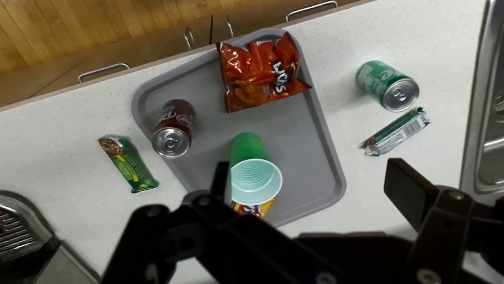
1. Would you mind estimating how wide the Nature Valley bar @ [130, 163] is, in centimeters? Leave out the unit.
4.5
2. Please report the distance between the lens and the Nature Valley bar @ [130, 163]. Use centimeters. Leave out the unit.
52.3
